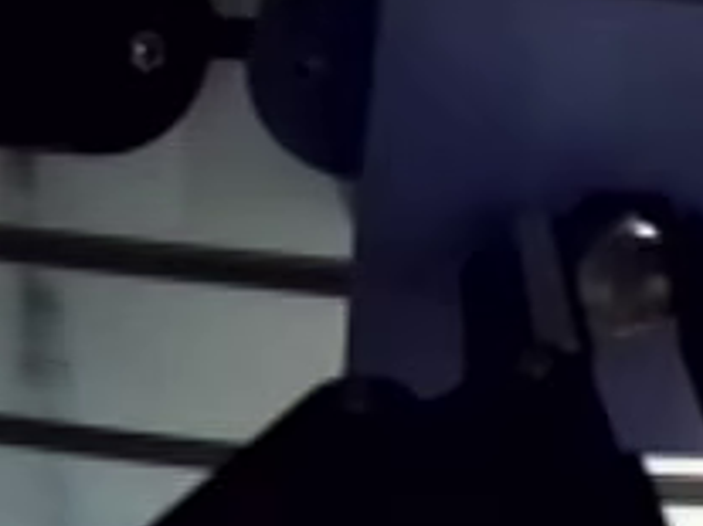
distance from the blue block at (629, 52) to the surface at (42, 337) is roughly 15.9 cm
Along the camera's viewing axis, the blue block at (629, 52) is 16.9 cm out.
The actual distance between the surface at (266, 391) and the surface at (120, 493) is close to 4.7 cm.
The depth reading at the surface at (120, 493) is 30.1 cm.
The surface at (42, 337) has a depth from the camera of 28.0 cm.
